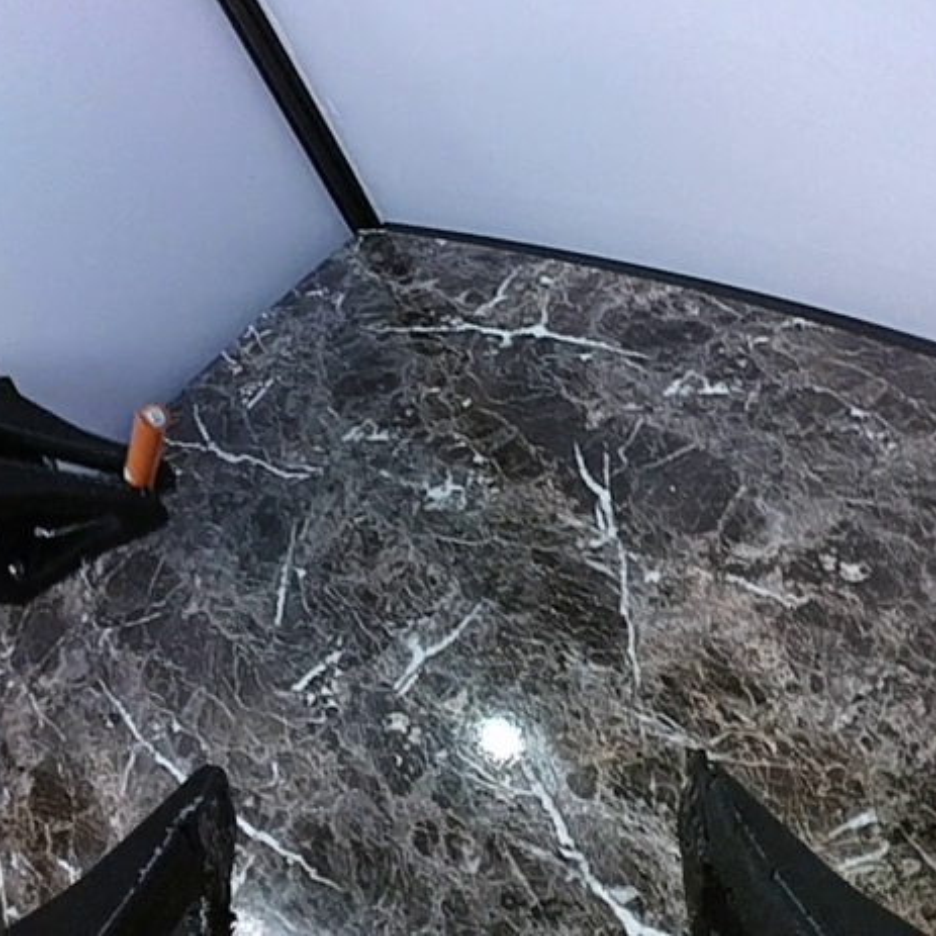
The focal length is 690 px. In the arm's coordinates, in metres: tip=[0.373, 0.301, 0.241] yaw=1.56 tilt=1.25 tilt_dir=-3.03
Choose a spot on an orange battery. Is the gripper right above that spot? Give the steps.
Orange battery: pixel (152, 419)
Where the gripper would land: (644, 920)
Gap right in the image ≈ -0.095 m
Gap up in the image ≈ 0.116 m
Image right, in the arm's axes = (cos(yaw), sin(yaw)) = (cos(1.56), sin(1.56)) = (0.011, 1.000)
Image up, in the arm's axes = (-sin(yaw), cos(yaw)) = (-1.000, 0.011)
Move = gap right × image right + gap up × image up = -0.095 × (0.011, 1.000) + 0.116 × (-1.000, 0.011) = (-0.117, -0.094) m
Goal = tip + move = (0.373, 0.301) + (-0.117, -0.094) = (0.256, 0.207) m
Distance to move = √((-0.117)² + (-0.094)²) = 0.150 m
Lined up (within 0.02 m)? 0.150 ≥ 0.02, so no
